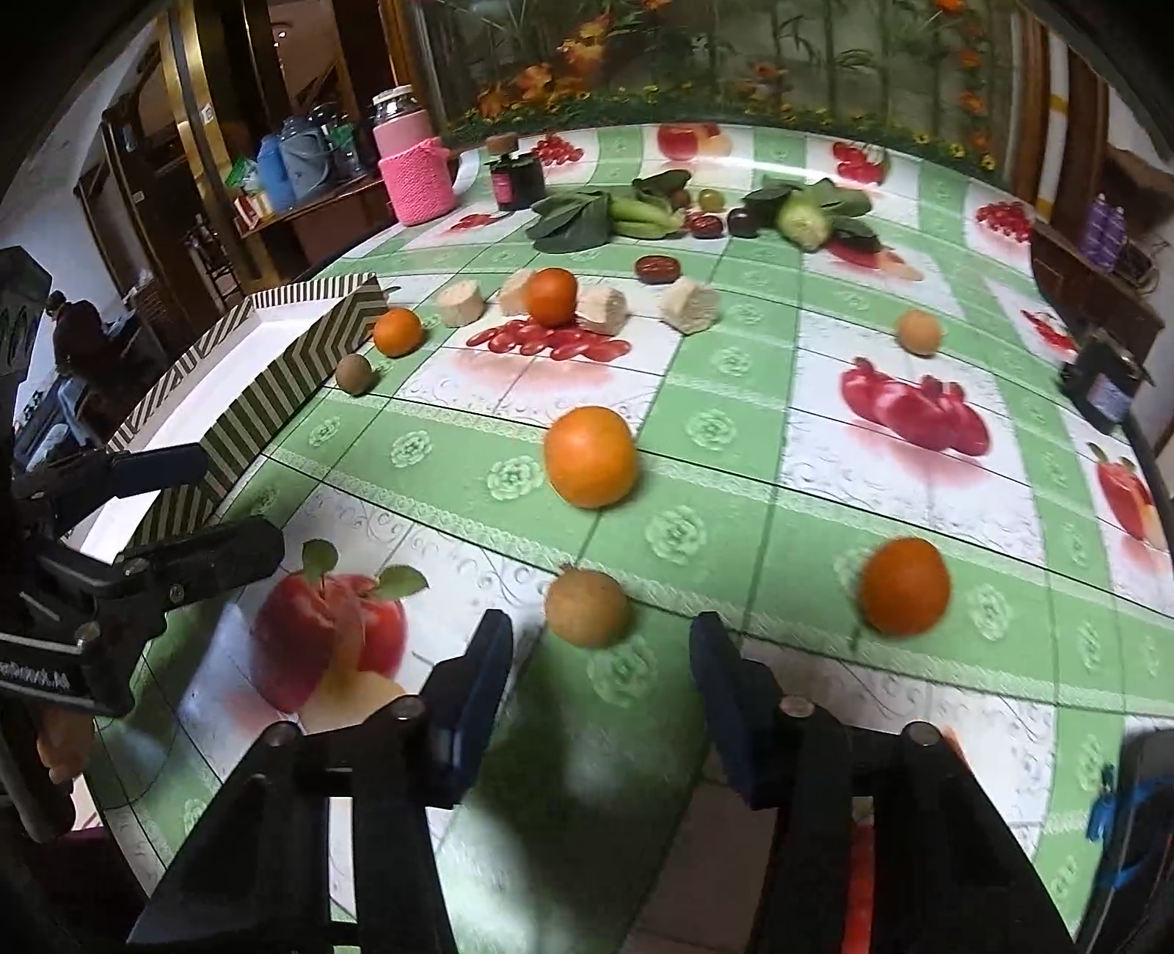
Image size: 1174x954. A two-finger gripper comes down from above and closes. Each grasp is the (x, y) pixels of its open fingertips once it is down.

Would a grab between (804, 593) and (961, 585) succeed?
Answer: Yes

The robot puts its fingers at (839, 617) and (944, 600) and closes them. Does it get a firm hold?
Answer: Yes

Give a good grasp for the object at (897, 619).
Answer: [[843, 543], [941, 660]]

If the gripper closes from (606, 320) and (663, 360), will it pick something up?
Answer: No

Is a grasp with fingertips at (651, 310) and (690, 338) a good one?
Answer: Yes

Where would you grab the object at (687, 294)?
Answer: [[652, 302], [712, 339]]

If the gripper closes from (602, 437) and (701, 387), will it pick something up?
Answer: No

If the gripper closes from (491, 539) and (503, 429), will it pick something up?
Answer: No

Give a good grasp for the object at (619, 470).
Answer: [[522, 490], [666, 465]]

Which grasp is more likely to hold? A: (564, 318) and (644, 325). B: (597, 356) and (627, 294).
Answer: B

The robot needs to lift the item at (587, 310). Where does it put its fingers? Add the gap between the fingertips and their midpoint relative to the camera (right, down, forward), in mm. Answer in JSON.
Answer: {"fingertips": [[582, 359], [646, 295]], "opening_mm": 70, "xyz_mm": [10, -95, 223]}

